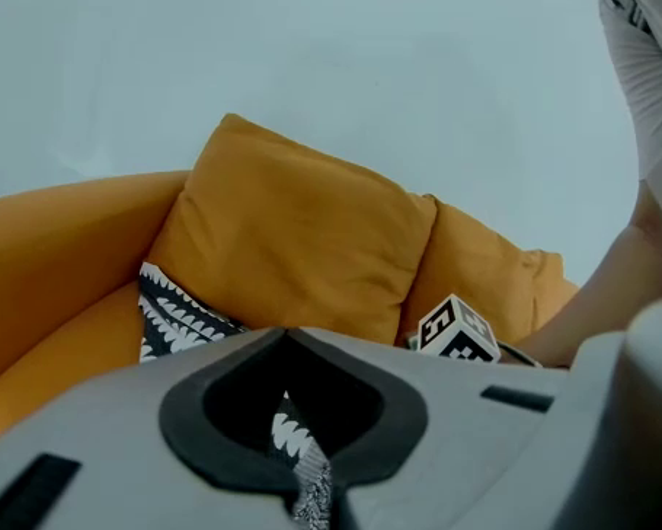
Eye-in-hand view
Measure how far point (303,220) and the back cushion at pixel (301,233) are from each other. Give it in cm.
Roughly 2.3 cm.
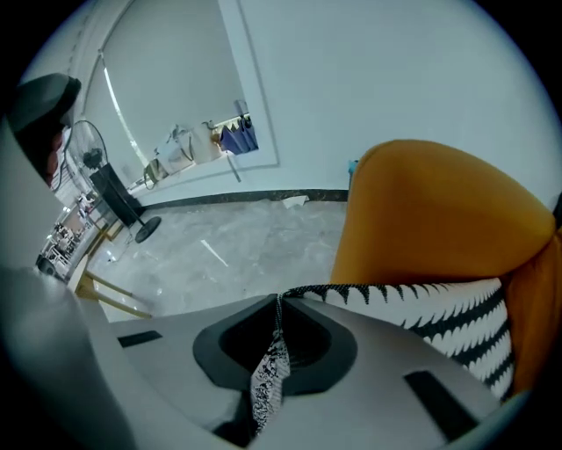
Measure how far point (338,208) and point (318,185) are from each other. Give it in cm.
Roughly 20.9 cm.
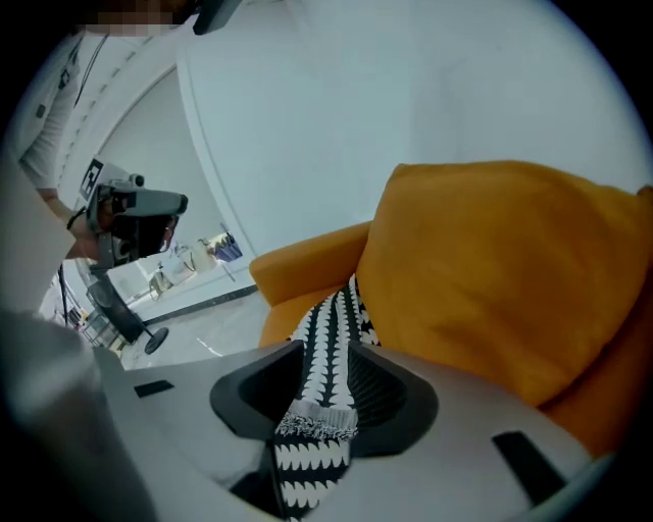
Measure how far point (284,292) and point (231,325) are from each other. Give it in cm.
Roughly 93.1 cm.
